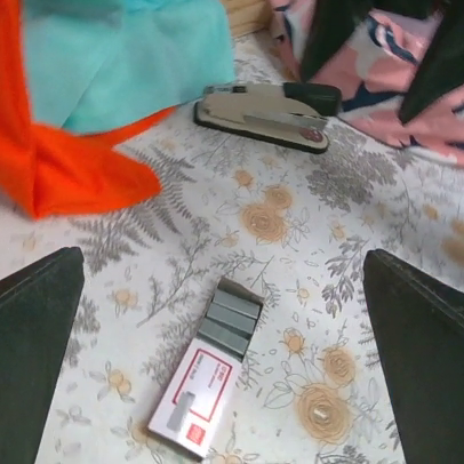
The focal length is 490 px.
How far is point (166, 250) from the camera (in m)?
0.397
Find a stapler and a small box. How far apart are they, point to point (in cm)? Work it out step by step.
Stapler: pixel (277, 114), depth ≈ 52.5 cm
Small box: pixel (186, 417), depth ≈ 29.9 cm
Offset in the image plane ≈ 23.4 cm
Depth offset = 52.5 - 29.9 = 22.6 cm
Straight-line distance = √(offset in the image plane² + depth offset²) = √(23.4² + 22.6²) = 32.5 cm
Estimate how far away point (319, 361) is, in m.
0.371
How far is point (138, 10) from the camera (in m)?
0.526
